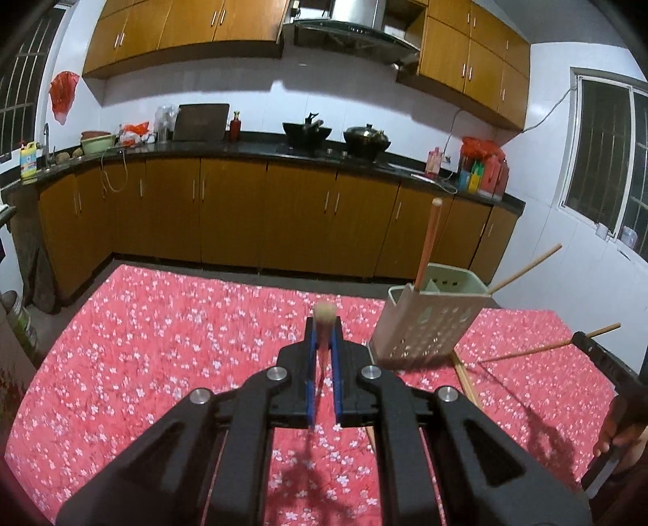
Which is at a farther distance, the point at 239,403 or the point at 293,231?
the point at 293,231

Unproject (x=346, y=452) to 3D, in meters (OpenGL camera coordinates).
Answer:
(0.025, -0.202, -0.210)

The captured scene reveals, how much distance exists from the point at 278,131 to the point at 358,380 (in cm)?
187.5

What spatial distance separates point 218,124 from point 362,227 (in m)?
1.265

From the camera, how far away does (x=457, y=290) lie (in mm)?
323

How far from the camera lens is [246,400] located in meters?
0.062

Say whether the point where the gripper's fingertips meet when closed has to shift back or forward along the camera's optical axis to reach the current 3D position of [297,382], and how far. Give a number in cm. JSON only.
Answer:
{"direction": "back", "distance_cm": 5.8}

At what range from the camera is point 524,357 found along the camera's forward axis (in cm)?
36.6

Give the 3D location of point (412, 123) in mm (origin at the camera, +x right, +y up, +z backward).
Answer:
(715, 1125, -1673)

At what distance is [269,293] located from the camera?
42.7cm

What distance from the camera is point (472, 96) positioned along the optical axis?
1245 mm

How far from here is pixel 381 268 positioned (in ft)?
5.408

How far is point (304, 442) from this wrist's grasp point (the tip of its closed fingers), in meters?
0.176

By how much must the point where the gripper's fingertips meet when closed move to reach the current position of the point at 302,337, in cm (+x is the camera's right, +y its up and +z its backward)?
(-3.0, -7.2, -22.1)

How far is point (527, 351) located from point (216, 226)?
1.503m

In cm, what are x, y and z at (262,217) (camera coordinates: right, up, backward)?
(-34.5, 26.4, -136.7)

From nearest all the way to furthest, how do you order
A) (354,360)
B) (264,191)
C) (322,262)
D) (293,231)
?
1. (354,360)
2. (264,191)
3. (293,231)
4. (322,262)

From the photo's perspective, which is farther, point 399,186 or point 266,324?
point 399,186

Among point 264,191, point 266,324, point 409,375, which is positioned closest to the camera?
point 409,375

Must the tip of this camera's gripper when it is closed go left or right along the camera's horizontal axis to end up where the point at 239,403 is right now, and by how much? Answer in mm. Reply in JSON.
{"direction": "left", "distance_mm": 24}

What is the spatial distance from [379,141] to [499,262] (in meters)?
1.442

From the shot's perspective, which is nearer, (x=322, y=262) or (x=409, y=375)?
(x=409, y=375)

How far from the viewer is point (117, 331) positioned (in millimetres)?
264

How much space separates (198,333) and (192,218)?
3.968 feet

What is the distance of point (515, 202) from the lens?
61.78 inches

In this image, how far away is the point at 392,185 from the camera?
1.355 m

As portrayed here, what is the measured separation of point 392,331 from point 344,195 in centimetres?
116.4
